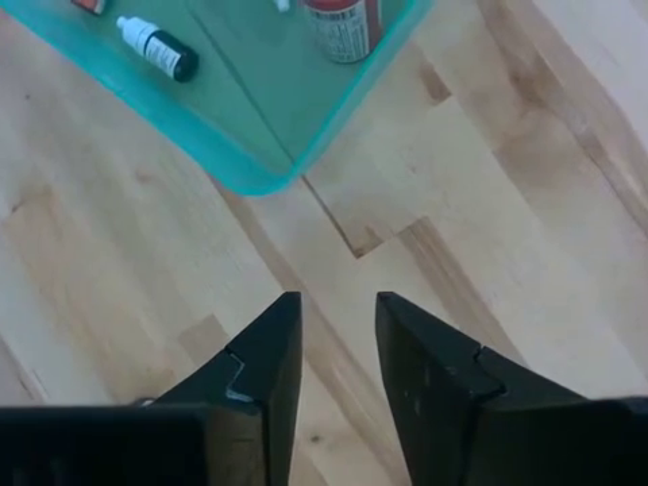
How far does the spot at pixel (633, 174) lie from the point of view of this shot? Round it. 22 cm.
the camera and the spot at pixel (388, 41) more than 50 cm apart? Nope.
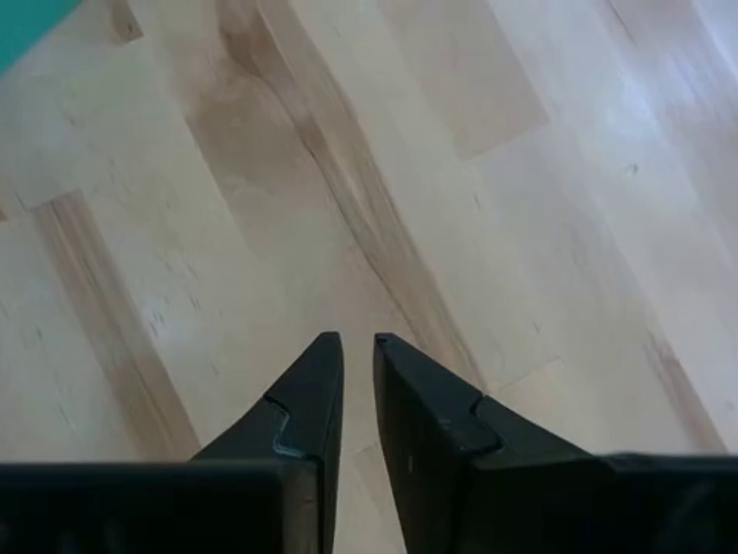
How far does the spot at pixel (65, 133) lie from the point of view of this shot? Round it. 17 cm.
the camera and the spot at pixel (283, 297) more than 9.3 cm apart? Yep.
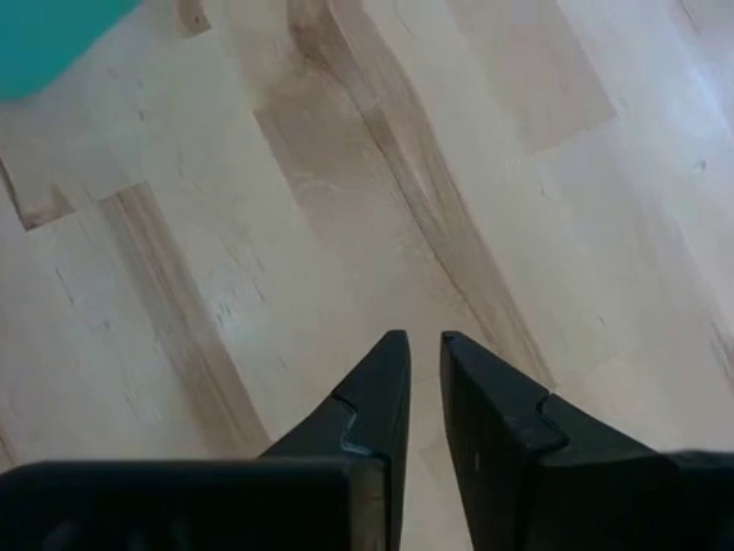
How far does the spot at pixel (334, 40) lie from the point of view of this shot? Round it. 19 cm.
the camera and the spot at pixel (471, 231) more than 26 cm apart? Nope.
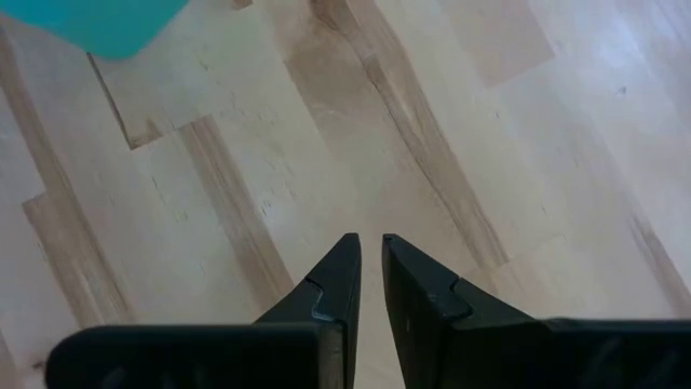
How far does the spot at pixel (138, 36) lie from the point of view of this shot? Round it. 17 cm.
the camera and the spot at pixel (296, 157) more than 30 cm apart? Nope.
